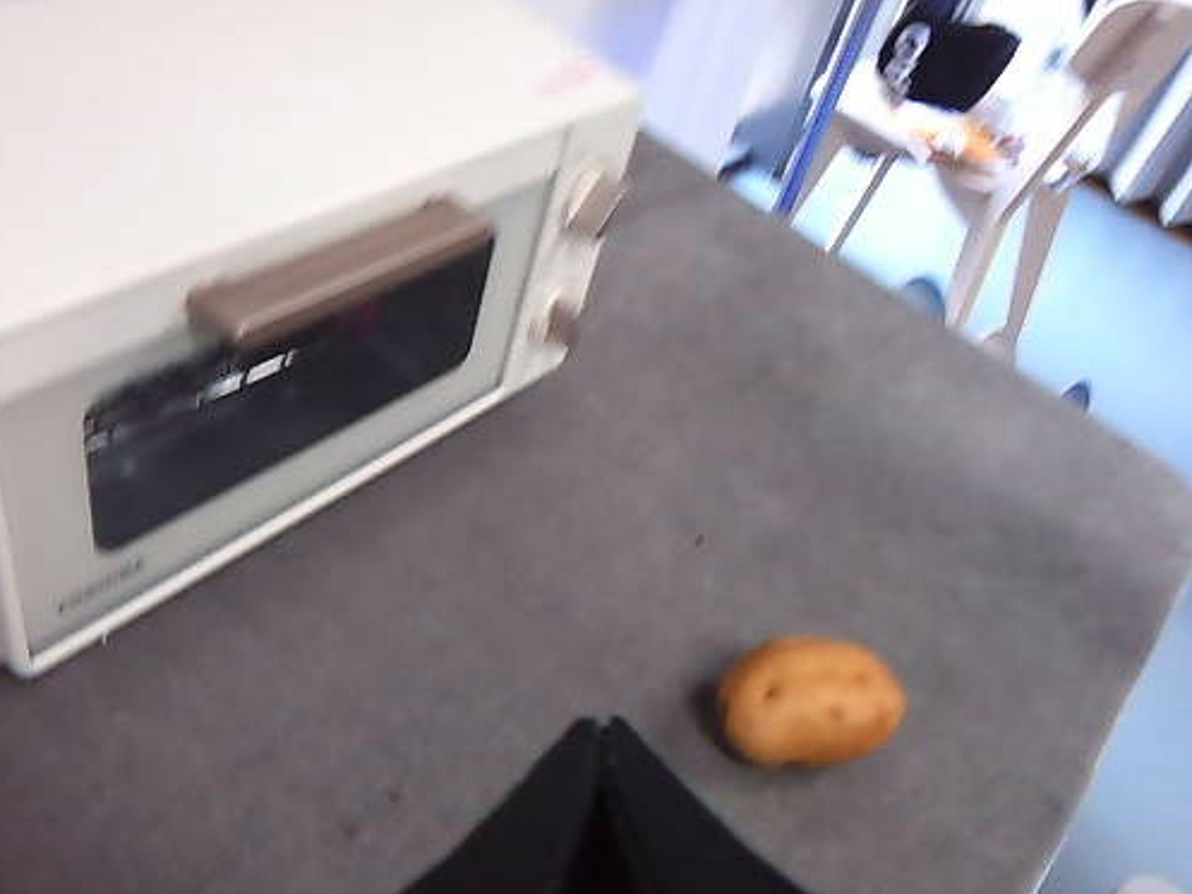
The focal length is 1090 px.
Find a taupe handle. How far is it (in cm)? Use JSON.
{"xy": [253, 307], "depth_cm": 38.5}
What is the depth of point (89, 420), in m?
0.387
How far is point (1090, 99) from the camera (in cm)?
165.3
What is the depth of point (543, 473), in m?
0.646
